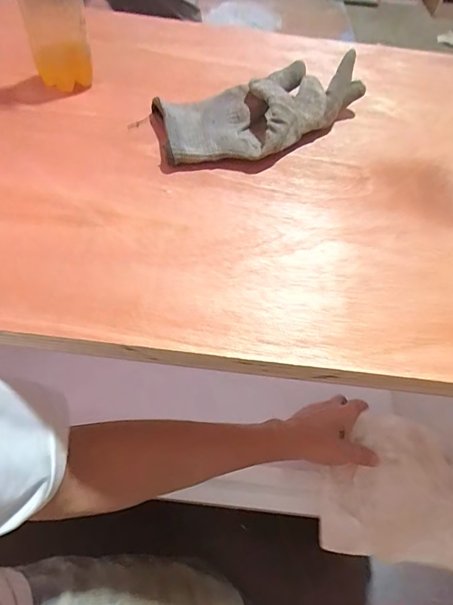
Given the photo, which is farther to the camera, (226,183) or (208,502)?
(208,502)

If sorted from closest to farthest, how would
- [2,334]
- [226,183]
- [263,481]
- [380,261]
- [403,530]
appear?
[2,334] → [380,261] → [226,183] → [403,530] → [263,481]

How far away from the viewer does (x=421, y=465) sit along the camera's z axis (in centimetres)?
49.4

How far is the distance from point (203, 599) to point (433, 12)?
2660mm

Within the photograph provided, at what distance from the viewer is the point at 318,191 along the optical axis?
0.334m

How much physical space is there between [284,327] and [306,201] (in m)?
0.125

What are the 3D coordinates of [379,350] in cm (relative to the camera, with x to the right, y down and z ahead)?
(9.6, 3.0, 25.0)

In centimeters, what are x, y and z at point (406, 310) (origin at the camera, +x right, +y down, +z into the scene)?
(12.2, 0.5, 26.8)

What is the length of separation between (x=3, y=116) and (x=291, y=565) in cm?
75.4

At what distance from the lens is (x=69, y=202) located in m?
0.306

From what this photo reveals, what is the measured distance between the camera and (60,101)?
0.381 meters

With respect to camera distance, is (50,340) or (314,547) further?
(314,547)

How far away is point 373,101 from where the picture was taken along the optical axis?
1.422 ft

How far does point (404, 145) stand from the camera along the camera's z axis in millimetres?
380

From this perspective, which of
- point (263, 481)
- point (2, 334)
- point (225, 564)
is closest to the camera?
point (2, 334)

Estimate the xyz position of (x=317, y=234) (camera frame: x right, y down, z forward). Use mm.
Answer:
(70, -52, 305)

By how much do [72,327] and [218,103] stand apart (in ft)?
0.834

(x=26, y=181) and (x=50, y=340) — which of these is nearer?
(x=50, y=340)

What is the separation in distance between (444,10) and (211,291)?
257.5cm

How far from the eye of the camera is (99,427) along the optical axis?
1.222ft

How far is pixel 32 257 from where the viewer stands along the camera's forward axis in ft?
0.900

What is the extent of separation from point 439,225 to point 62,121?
0.345m

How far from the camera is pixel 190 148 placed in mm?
331
